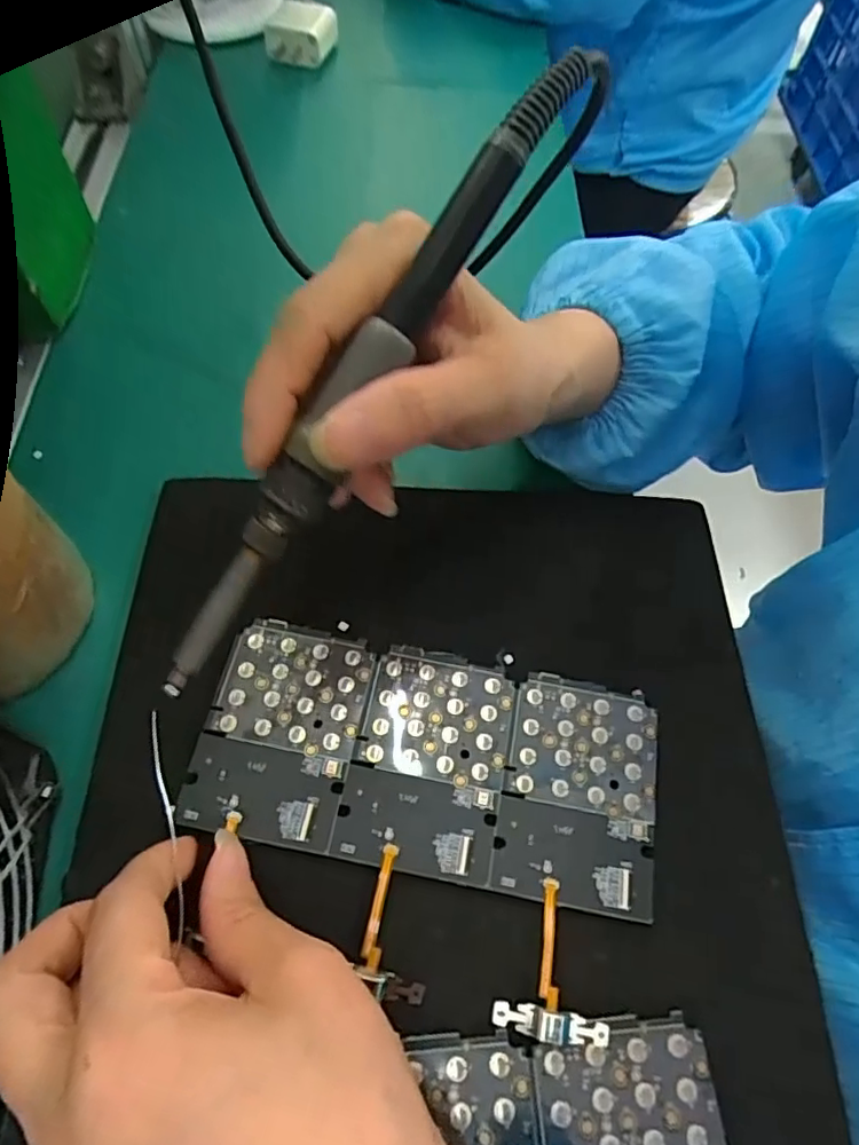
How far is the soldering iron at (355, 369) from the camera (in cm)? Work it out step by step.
Opposite edges: (601, 55), (164, 687)
Physical size across the line of sight: about 21.8 cm
Size in pixels = sqrt((601 - 164)^2 + (687 - 55)^2) = 768 px
Focal length: about 660 px
Distance from the camera = focal length * physical size / size in pixels = 660 * 21.8 / 768 = 18.7 cm
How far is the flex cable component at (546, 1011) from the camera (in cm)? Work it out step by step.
Opposite edges: (546, 878), (605, 1048)
Physical size across the line of sight: about 5.8 cm
Size in pixels = sqrt((605 - 546)^2 + (1048 - 878)^2) = 180 px
Distance from the camera = focal length * physical size / size in pixels = 660 * 5.8 / 180 = 21.3 cm
